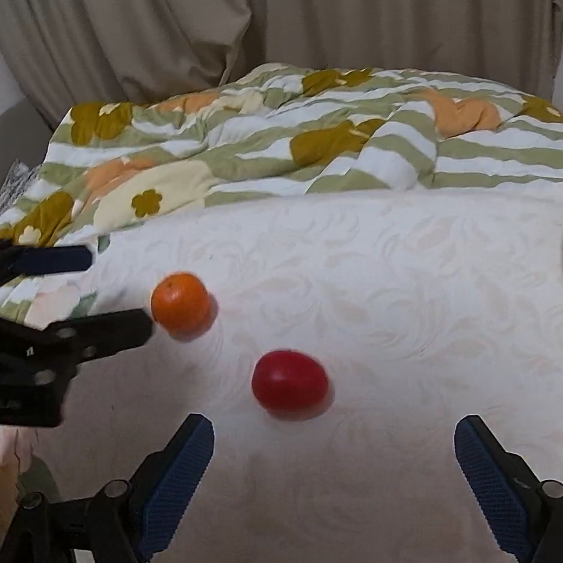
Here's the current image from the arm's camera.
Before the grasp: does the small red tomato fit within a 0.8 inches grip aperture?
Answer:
no
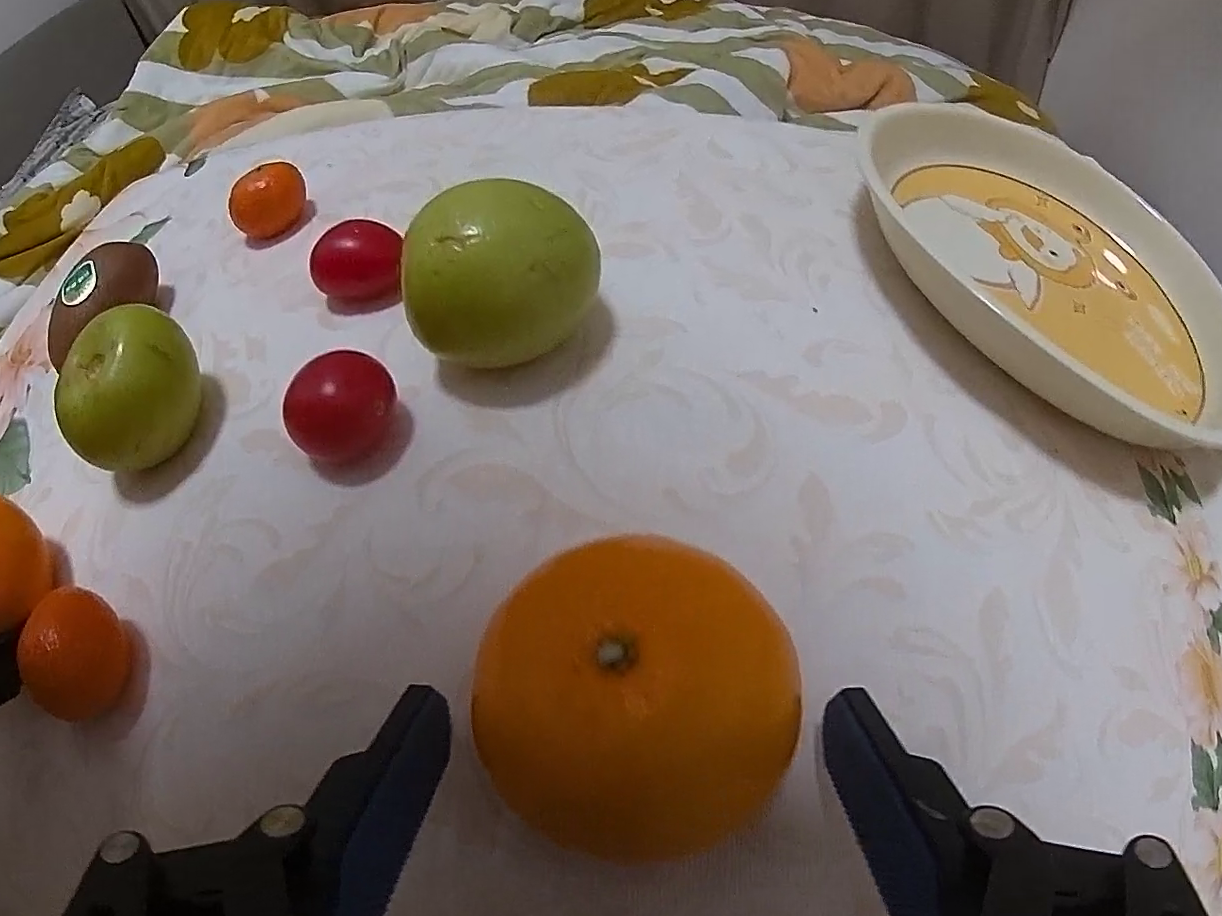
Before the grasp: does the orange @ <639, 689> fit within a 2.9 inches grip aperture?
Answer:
yes
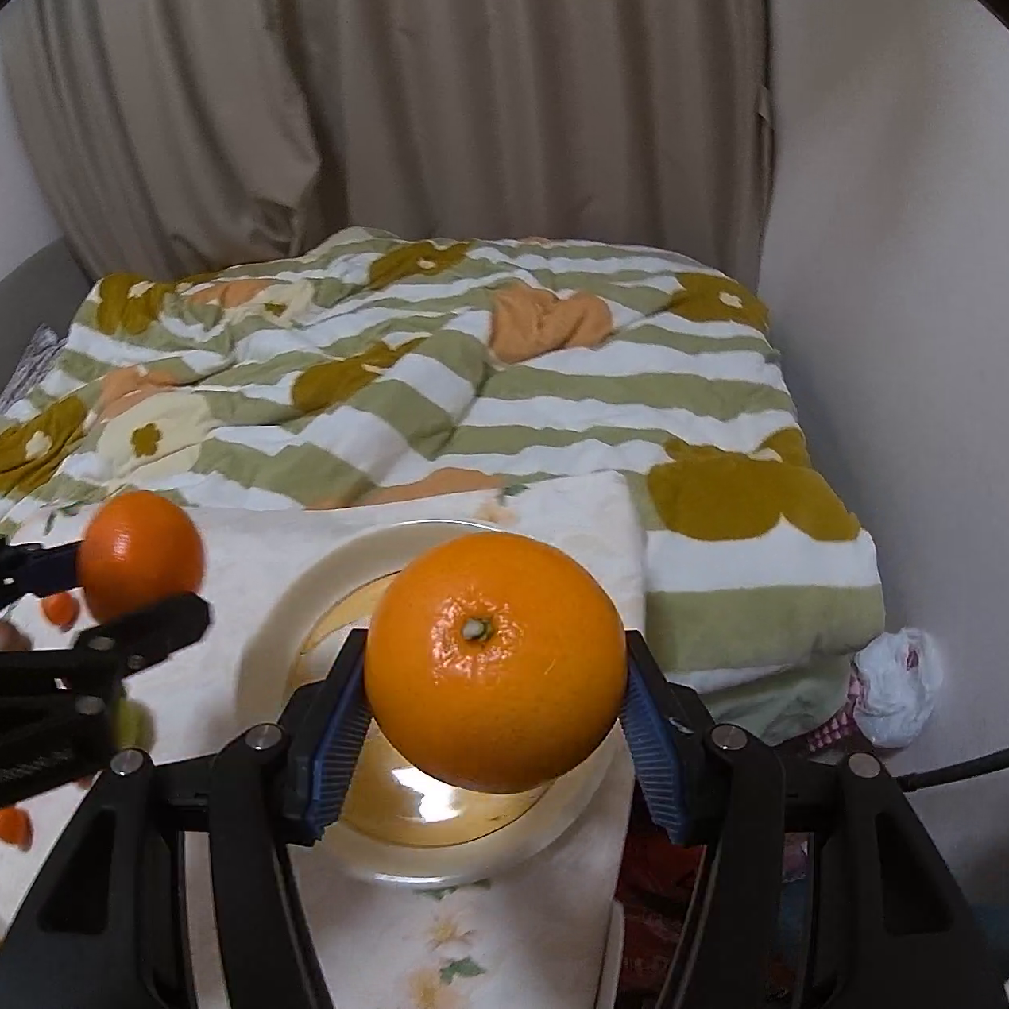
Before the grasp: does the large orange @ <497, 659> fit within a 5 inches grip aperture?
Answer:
yes
